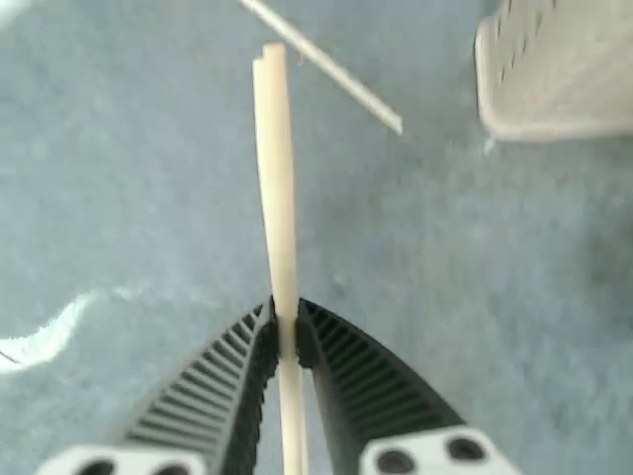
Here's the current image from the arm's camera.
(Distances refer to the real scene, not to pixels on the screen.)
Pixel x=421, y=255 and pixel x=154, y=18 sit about 19.4 cm from each other.
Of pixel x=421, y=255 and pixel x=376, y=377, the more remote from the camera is pixel x=421, y=255.
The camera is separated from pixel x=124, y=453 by 7.1 cm.
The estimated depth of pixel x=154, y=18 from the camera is 24.2 cm.
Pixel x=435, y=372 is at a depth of 25.6 cm.
